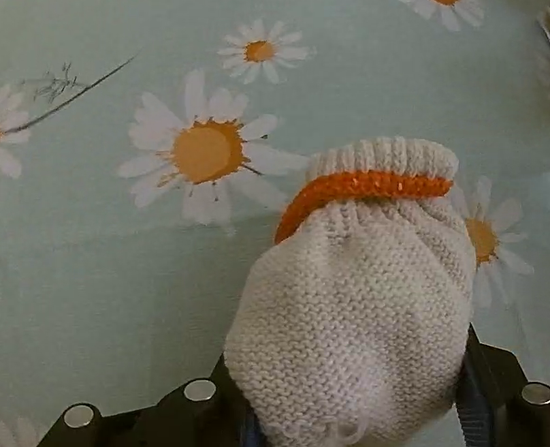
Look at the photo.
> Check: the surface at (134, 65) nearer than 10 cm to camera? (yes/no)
No.
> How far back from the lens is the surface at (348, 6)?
18.5 cm.
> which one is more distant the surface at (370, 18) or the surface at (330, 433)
The surface at (370, 18).
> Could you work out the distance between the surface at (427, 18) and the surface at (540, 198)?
10.9 cm.
